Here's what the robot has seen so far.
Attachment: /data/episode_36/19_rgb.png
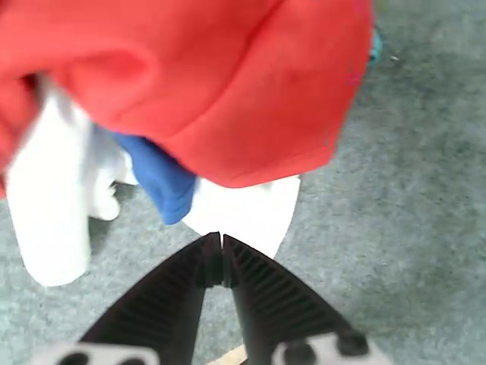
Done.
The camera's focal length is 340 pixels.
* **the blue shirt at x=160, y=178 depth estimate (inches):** 5.7
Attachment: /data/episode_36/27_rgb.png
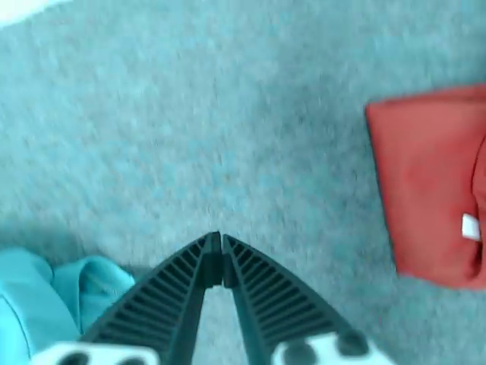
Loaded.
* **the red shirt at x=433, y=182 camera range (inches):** 10.4
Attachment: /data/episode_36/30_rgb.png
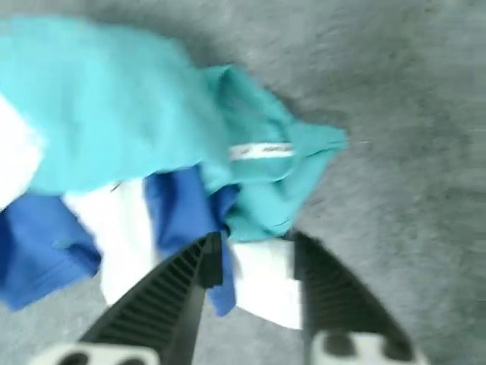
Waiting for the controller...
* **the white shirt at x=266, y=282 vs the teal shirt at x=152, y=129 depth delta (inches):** 2.3
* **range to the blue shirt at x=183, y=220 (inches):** 8.0
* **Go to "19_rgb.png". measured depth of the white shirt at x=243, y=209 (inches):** 7.5
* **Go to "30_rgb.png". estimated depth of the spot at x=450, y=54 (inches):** 9.1
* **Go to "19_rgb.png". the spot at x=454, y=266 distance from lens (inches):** 9.1
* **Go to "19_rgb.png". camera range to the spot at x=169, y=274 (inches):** 4.2
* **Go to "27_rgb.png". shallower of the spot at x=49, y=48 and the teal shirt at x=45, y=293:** teal shirt at x=45, y=293
